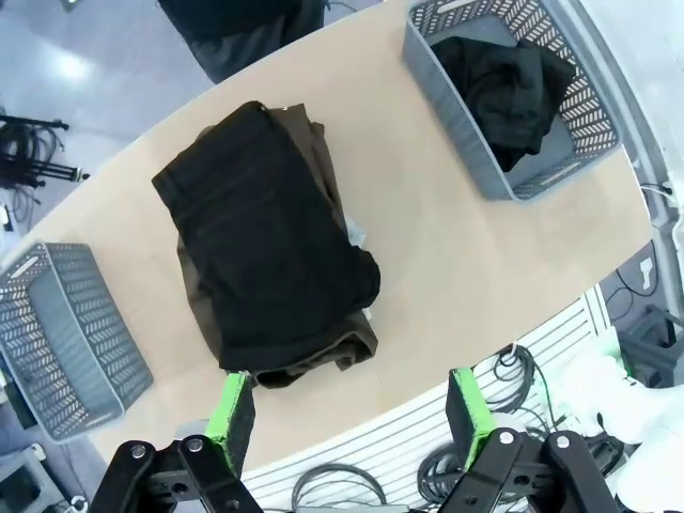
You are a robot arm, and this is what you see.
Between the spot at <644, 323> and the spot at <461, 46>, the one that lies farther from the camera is the spot at <644, 323>.
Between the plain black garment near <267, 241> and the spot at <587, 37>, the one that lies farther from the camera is the spot at <587, 37>.
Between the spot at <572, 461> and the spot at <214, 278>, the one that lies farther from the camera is the spot at <214, 278>.
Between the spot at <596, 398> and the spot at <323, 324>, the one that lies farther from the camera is the spot at <596, 398>.
